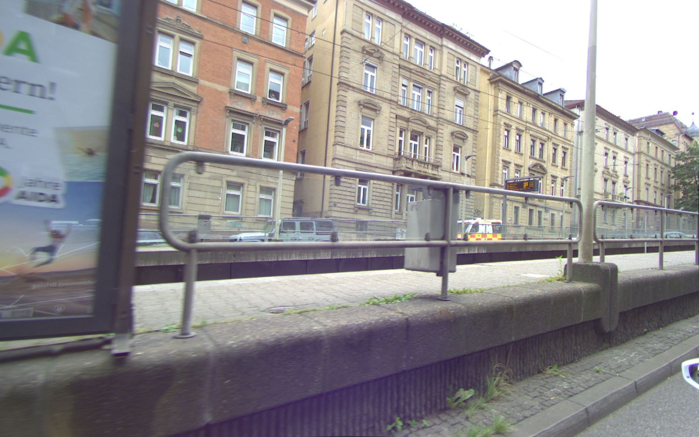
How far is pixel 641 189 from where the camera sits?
53803 mm

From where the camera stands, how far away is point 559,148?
1590 inches

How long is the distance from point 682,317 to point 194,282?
10233mm

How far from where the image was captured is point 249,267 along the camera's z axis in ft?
34.6

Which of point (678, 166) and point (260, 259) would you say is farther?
point (678, 166)

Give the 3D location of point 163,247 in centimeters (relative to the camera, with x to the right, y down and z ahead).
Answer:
(-92, 12, 174)

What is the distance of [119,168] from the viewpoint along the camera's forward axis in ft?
5.18

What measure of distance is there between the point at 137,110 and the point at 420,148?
28.0 meters

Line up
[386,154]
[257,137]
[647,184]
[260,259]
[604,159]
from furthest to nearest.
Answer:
[647,184], [604,159], [386,154], [257,137], [260,259]

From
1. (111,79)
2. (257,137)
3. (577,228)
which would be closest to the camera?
(111,79)

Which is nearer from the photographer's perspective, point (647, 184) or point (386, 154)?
point (386, 154)

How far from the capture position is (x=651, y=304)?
195 inches

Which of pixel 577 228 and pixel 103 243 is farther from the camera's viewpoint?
pixel 577 228

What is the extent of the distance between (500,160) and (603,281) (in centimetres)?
3299

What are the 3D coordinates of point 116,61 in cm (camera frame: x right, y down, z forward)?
(-104, -68, 159)

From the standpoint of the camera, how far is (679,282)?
5377mm

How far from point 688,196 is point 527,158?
3731cm

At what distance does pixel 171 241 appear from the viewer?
1800 mm

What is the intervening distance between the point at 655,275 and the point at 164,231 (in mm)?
5952

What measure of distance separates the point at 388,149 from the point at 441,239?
79.5 feet

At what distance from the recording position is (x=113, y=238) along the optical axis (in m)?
1.56

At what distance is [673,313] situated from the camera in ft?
17.9

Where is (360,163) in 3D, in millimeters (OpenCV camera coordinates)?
(625, -3863, 25158)
